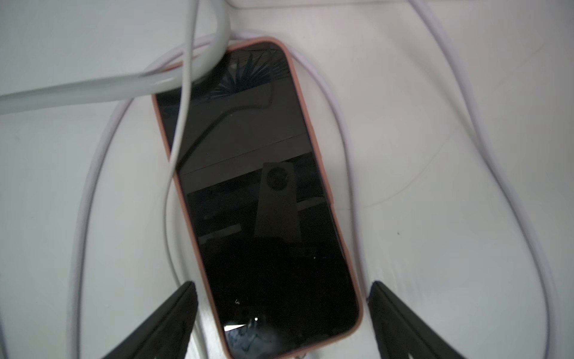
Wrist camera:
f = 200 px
the phone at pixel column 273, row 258 fingertip range (centimetres) = 1.5
